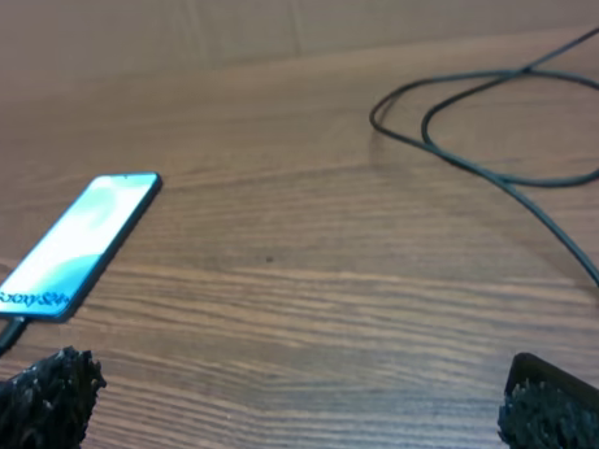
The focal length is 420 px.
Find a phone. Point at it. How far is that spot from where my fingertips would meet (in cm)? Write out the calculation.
Where the fingertips would meet: at (303, 373), depth ≈ 9.5 cm
Phone: at (43, 291), depth ≈ 29.9 cm
Forward = object depth - fingertip depth = 29.9 - 9.5 = 20.4 cm
Right of the fingertips ≈ -18.6 cm
Down from the fingertips ≈ 1.7 cm
Total distance = √(forward² + right² + down²) = √(20.4² + (-18.6)² + 1.7²) = 27.7 cm
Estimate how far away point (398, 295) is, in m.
0.246
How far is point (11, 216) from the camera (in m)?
0.401
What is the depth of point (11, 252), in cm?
35.6
